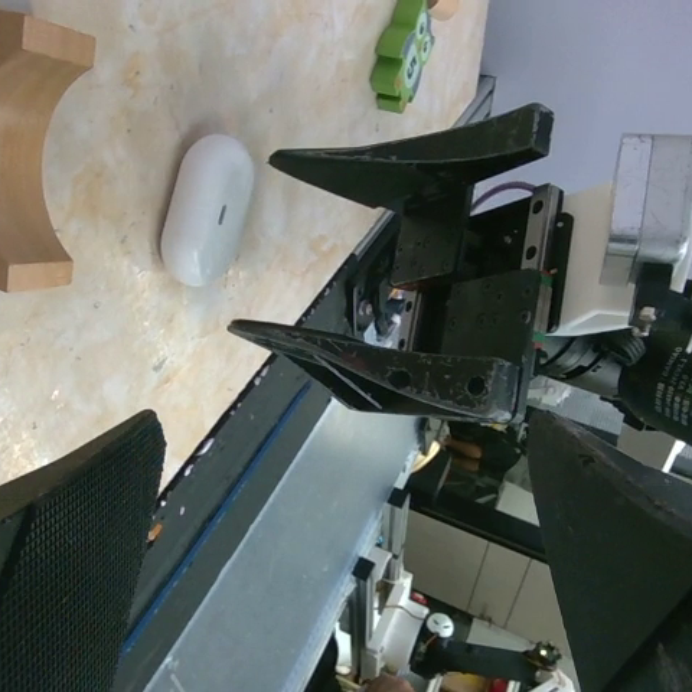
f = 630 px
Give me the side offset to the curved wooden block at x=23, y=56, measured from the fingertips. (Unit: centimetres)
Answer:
Left 8.6 centimetres
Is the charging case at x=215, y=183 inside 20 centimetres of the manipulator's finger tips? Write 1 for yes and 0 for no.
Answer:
1
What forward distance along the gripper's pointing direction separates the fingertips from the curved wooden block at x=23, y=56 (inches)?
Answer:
~3.2 inches
